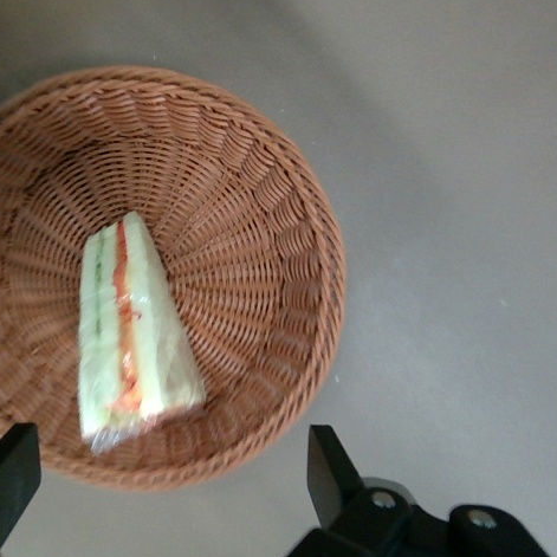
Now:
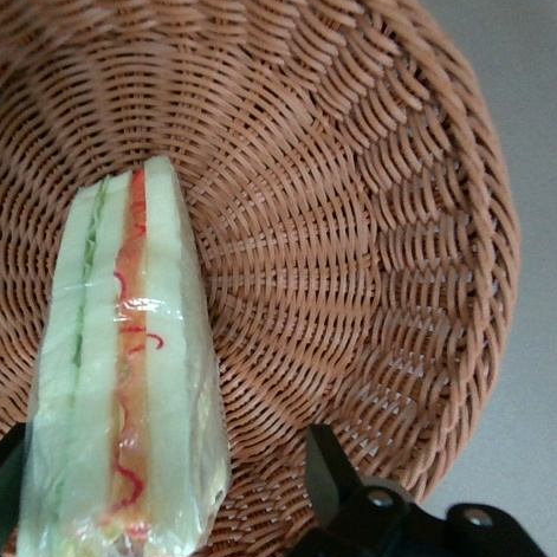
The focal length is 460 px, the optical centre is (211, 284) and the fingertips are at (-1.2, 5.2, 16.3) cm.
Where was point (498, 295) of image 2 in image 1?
[335, 264]
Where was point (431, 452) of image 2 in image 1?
[312, 361]
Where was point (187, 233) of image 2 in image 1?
[151, 255]
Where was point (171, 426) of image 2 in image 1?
[147, 356]
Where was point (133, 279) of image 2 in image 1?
[122, 285]
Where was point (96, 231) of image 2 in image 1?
[100, 261]
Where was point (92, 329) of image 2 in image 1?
[104, 314]
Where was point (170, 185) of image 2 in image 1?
[139, 229]
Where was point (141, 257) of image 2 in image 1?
[125, 272]
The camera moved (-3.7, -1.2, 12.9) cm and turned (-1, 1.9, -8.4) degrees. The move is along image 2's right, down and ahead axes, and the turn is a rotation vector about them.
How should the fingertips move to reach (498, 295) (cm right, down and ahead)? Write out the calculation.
Same point in image 1: (335, 264)
Lens distortion: small
With the camera's turn undone = (335, 264) rotated by (1, -1.9, 8.4) degrees = (321, 273)
Disparity in x = 321 - 498 = -177 px
Pixels from centre = 321 - 211 = 110 px
Depth = (focal length · move right - pixels from centre · move ahead) / disparity = (460 · (-3.7) - 110 · 12.9) / (-177) = (-1702 - 1419) / (-177) = -3121 / (-177) = 17.6 cm
Right of the camera = (x - centre x) · depth / focal length = (498 - 211) · 17.6 / 460 = 11.0 cm
Down from the camera = (y - centre y) · depth / focal length = (295 - 284) · 17.6 / 460 = 0.4 cm
From the fingertips = (right, down, depth) - fingertips = (11.0, 0.4, 17.6) - (-1.2, 5.2, 16.3) = (12.2, -4.8, 1.3) cm
Between the fingers? no
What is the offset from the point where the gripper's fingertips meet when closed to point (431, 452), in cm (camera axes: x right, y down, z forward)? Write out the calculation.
Same point in image 1: (312, 361)
Lens distortion: small
With the camera's turn undone = (312, 361) rotated by (1, -1.9, 8.4) degrees = (284, 365)
Disparity in x = 284 - 431 = -147 px
Pixels from centre = 284 - 211 = 73 px
Depth = (focal length · move right - pixels from centre · move ahead) / disparity = (460 · (-3.7) - 73 · 12.9) / (-147) = (-1702 - 941.7) / (-147) = -2643.7 / (-147) = 18.0 cm
Right of the camera = (x - centre x) · depth / focal length = (431 - 211) · 18.0 / 460 = 8.6 cm
Down from the camera = (y - centre y) · depth / focal length = (452 - 284) · 18.0 / 460 = 6.6 cm
From the fingertips = (right, down, depth) - fingertips = (8.6, 6.6, 18.0) - (-1.2, 5.2, 16.3) = (9.8, 1.4, 1.7) cm
Between the fingers? no
